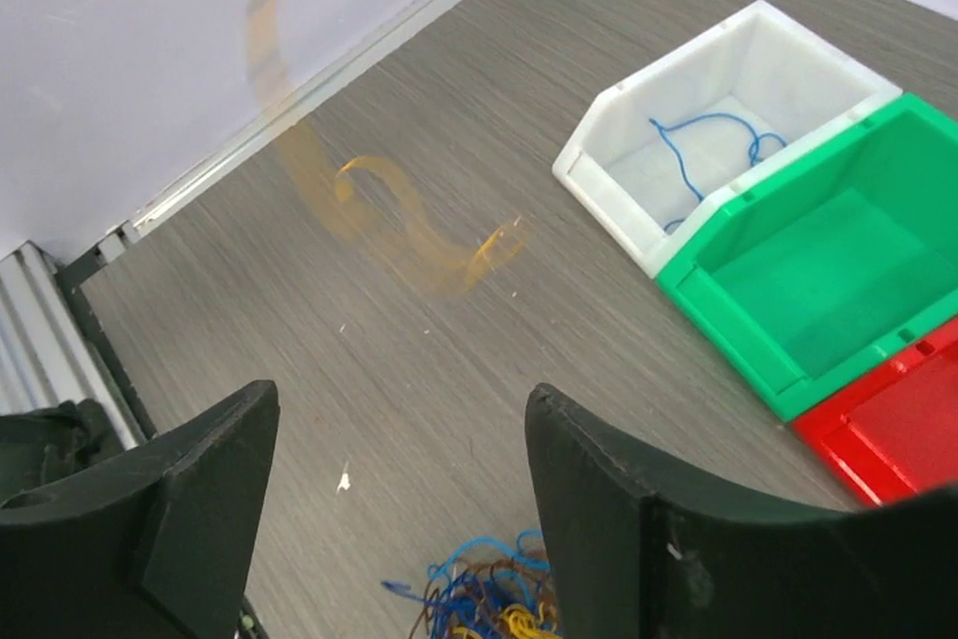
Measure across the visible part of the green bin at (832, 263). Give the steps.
Actual size ≈ 12.4 cm
Edges: (790, 165), (905, 345)
Size in the image = √((905 − 790)² + (345 − 165)²) = 214 px
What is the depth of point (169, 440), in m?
0.101
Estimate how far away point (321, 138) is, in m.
0.561
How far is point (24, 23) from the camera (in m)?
0.463
